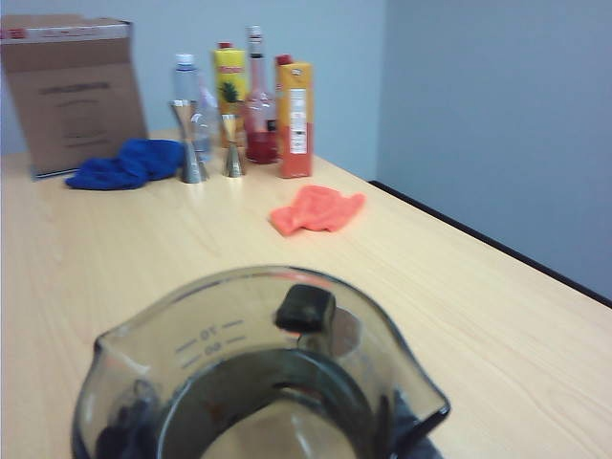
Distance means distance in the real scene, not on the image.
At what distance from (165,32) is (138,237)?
1.322 meters

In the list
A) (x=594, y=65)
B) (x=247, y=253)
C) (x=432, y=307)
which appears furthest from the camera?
(x=594, y=65)

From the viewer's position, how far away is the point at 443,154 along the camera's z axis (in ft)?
7.022

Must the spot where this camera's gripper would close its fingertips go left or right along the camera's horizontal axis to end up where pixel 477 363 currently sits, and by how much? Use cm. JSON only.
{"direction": "right", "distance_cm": 19.0}

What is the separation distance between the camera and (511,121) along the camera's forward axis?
5.707 feet

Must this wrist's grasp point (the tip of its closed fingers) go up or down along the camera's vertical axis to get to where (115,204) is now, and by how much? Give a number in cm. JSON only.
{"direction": "up", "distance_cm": 8.3}

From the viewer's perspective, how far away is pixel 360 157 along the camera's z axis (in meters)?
2.619

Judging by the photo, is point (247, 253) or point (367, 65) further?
point (367, 65)

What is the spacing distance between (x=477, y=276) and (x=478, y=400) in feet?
0.729

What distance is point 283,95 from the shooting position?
0.864 meters

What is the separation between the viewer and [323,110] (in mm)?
2339

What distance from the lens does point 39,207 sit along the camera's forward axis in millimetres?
813

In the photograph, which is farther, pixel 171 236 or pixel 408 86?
pixel 408 86

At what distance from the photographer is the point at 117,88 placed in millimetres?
935

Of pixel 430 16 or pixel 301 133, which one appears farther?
pixel 430 16

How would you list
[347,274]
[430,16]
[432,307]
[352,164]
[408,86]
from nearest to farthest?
[432,307]
[347,274]
[430,16]
[408,86]
[352,164]

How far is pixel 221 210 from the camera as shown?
80.3 cm

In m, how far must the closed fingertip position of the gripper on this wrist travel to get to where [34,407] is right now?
0.441

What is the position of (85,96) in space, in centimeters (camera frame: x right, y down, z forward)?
(-47.1, -27.5, 91.1)

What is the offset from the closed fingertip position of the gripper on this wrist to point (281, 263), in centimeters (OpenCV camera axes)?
(-3.6, 1.6, 55.3)

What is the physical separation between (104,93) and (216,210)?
386mm

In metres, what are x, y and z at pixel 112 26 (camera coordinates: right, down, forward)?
(-0.395, -0.400, 0.866)

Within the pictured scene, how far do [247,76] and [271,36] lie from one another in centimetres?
106.0

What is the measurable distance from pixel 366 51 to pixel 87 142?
1.746 meters

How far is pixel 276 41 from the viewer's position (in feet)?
6.644

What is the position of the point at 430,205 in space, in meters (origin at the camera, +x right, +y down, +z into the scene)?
(0.635, -0.123, 2.316)

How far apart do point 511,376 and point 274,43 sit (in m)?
1.902
